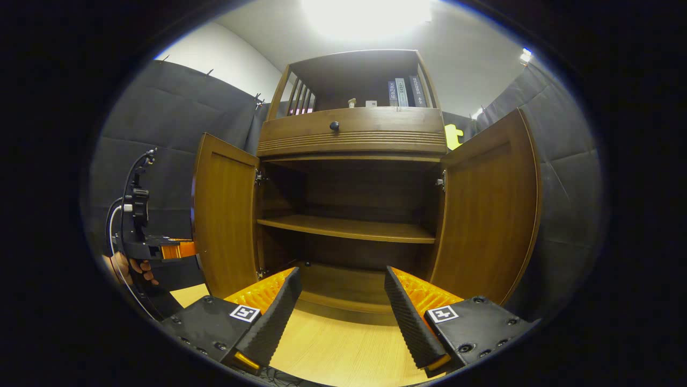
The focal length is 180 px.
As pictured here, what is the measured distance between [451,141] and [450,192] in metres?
1.040

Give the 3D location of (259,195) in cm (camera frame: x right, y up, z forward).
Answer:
(-27.1, 0.8, 50.3)

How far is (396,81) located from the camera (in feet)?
1.728

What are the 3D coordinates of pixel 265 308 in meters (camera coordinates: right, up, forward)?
(-0.046, -0.074, 0.073)

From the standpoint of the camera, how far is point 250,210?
0.464 m

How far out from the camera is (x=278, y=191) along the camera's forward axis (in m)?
0.606

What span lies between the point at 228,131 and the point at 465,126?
5.868 ft

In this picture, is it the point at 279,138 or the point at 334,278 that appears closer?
the point at 279,138

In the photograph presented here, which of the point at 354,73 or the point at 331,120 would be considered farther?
the point at 354,73

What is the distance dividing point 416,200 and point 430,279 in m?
0.435

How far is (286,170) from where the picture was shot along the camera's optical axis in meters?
0.646

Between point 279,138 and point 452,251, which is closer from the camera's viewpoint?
point 452,251

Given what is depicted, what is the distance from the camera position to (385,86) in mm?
640

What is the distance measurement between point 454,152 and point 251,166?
52.7 centimetres

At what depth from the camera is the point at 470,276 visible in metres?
0.201

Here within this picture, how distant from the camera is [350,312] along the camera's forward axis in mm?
509

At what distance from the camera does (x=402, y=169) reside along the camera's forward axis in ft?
1.791
